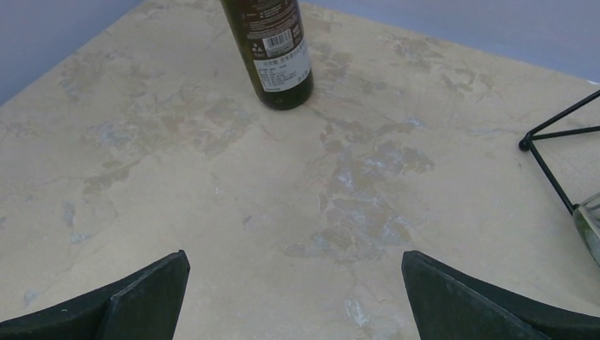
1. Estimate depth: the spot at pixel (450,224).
336 millimeters.
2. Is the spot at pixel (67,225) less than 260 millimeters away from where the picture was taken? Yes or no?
No.
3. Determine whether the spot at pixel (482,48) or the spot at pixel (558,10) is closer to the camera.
The spot at pixel (558,10).
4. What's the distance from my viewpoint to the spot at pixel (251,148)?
430 millimeters.
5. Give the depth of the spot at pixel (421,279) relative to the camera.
125 millimeters.
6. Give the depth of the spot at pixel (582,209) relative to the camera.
276 millimeters.
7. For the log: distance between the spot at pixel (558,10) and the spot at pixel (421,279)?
397 millimeters.
